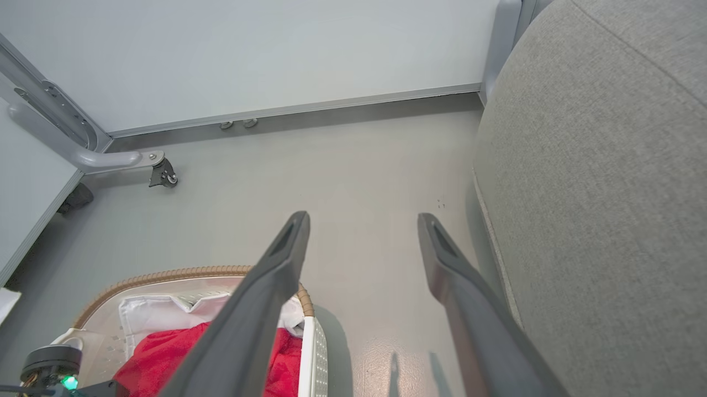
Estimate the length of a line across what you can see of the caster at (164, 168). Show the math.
True size ≈ 6.4 cm
Edges: (163, 185), (165, 157)
Size in pixels = √((165 − 163)² + (185 − 157)²) = 28 px
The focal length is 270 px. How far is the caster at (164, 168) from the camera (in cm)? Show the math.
Depth = focal length × true size ÷ size in pixels = 270 × 6.4 ÷ 28 = 61.7 cm
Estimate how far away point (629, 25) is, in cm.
16.5
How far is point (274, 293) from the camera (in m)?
0.077
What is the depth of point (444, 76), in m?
0.551
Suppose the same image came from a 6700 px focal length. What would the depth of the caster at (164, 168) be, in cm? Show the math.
Depth = focal length × true size ÷ size in pixels = 6700 × 6.4 ÷ 28 = 1531.4 cm
